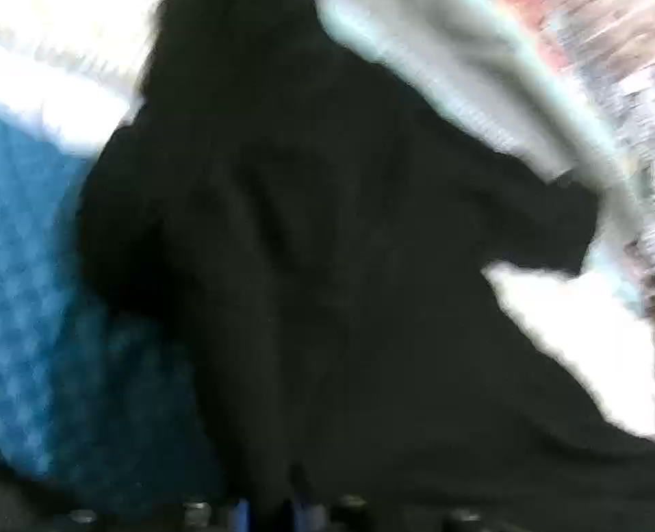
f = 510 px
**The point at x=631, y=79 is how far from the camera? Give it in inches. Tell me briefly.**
Approximately 54.6 inches.

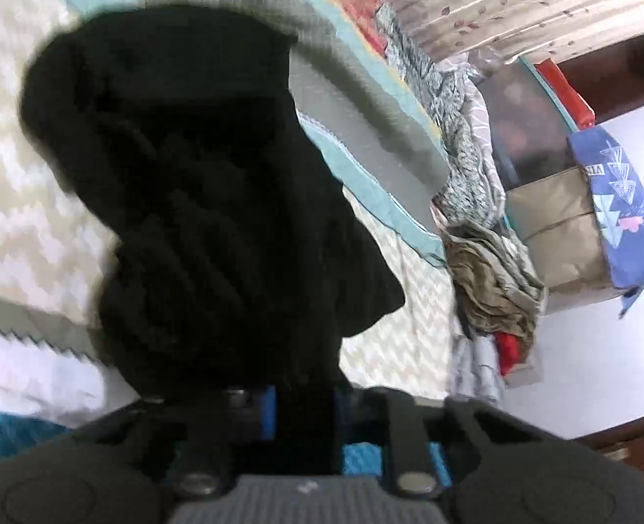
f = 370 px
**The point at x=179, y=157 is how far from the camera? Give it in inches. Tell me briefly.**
Approximately 7.7 inches.

